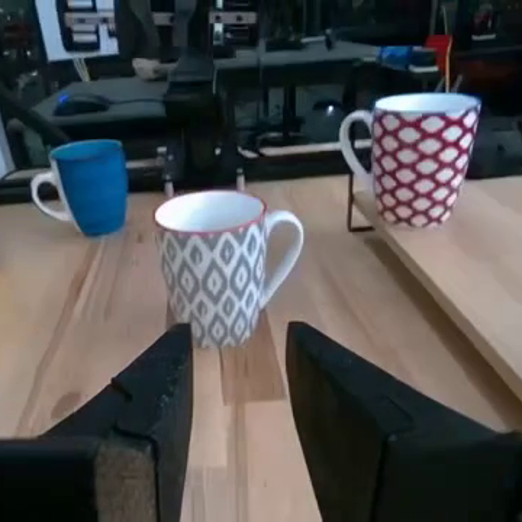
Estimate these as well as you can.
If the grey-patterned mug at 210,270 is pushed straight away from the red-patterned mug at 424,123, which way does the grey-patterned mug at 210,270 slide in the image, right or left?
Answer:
left
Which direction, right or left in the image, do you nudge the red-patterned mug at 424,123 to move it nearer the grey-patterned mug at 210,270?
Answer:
left
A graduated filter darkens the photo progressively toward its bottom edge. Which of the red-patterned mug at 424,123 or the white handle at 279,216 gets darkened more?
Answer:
the white handle
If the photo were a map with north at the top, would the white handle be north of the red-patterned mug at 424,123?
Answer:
no
